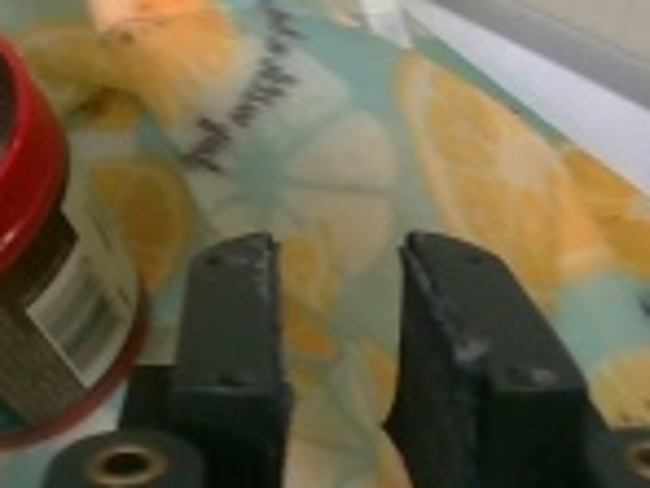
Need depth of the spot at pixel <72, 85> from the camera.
roughly 0.252 metres
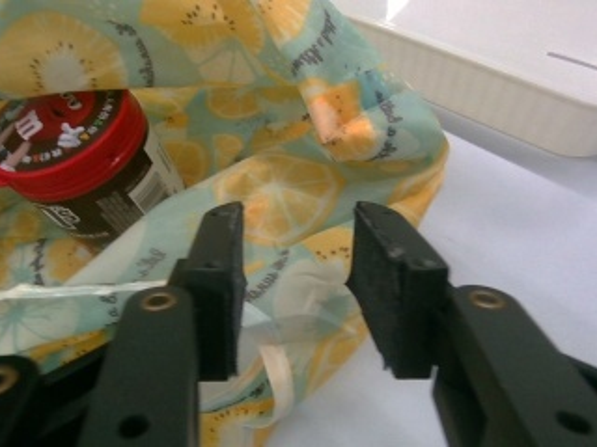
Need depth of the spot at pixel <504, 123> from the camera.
roughly 0.212 metres
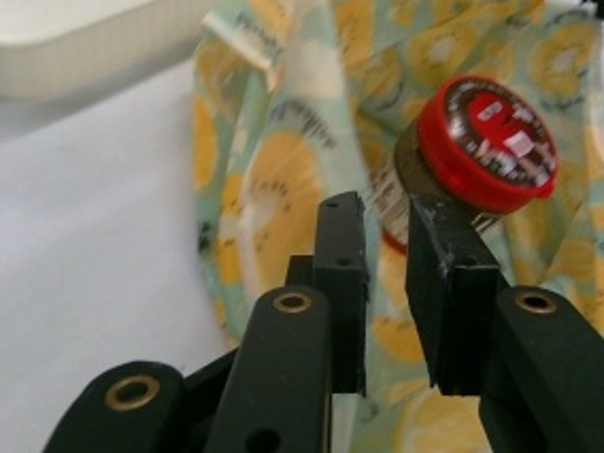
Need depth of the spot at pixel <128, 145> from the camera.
roughly 0.221 metres
